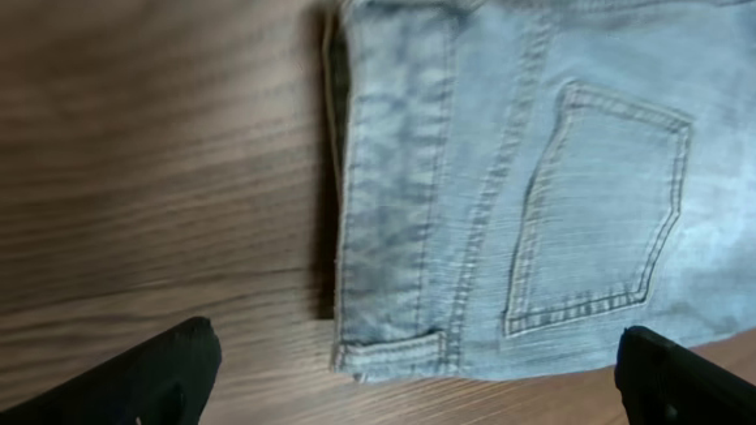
Report fingertip-to-denim range. A rough figure will do. Tell me briefly.
7 inches from the fingertips.
